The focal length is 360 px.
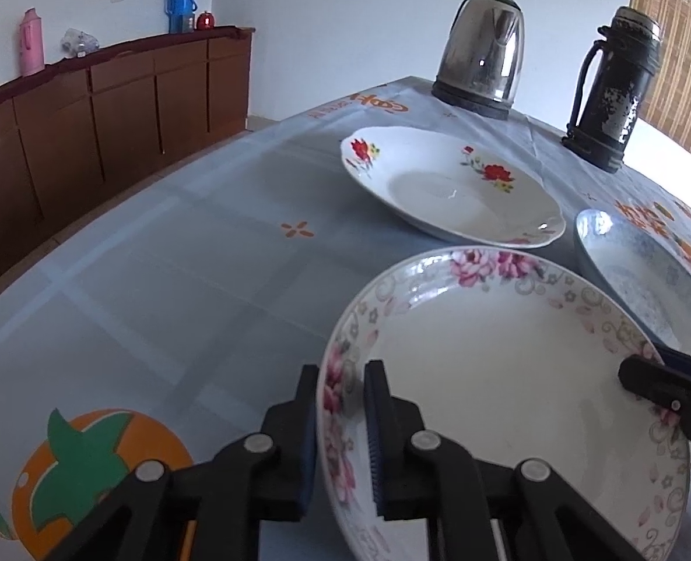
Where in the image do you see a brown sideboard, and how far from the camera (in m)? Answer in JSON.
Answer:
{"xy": [63, 130], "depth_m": 1.136}

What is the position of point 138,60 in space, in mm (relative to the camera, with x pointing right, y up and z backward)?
(-1035, 1110, -1313)

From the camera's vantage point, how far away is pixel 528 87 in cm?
147.0

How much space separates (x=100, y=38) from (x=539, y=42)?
2.402 metres

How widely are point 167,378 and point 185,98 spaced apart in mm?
2139

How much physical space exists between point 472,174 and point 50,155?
1.738 meters

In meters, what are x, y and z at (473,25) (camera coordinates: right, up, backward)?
(0.227, 0.451, -0.481)

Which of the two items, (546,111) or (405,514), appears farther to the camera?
(546,111)

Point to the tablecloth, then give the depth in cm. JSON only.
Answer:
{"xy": [150, 293], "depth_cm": 15.9}

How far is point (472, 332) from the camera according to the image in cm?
15.8

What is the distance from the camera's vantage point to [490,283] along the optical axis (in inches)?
6.67

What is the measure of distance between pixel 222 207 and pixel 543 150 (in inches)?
19.73

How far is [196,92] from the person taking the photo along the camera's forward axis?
1794mm

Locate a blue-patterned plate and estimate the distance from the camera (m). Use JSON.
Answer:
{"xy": [640, 276], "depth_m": 0.240}

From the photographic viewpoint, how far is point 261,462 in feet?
0.228

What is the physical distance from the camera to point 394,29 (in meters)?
1.602

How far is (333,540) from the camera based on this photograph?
95mm

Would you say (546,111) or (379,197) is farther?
(546,111)

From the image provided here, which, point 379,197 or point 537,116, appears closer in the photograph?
point 379,197

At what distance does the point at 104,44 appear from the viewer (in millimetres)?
1384
